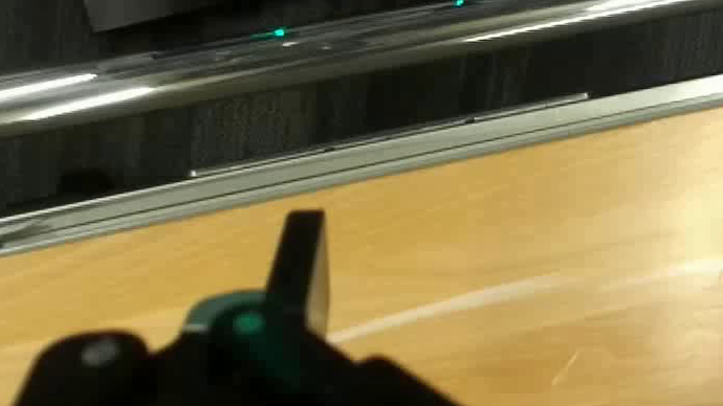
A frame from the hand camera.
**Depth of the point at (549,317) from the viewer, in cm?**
30.6 cm

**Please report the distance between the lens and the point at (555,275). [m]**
0.306 m

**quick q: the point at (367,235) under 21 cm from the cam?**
no

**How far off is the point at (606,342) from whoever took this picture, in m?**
0.310 m

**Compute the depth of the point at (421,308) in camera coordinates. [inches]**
11.8 in

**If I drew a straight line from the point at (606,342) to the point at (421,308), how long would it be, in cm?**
8.0 cm

